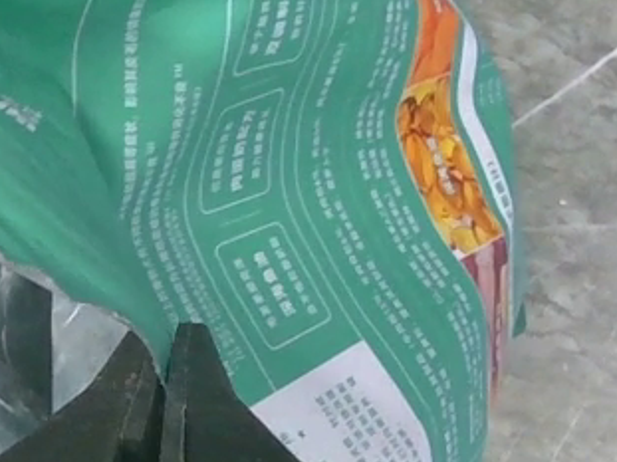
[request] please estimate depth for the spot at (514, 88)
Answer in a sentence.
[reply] The camera is 463 mm from the spot at (514, 88).
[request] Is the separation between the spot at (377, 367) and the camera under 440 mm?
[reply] yes
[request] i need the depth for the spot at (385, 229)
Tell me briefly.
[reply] 247 mm or so.
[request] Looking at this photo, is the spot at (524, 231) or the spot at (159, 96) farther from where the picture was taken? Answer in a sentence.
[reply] The spot at (524, 231) is further.
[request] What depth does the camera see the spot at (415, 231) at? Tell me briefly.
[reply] 257 mm.
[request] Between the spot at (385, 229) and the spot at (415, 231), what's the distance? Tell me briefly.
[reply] About 14 mm apart.
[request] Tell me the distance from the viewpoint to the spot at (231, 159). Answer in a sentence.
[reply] The camera is 209 mm from the spot at (231, 159).
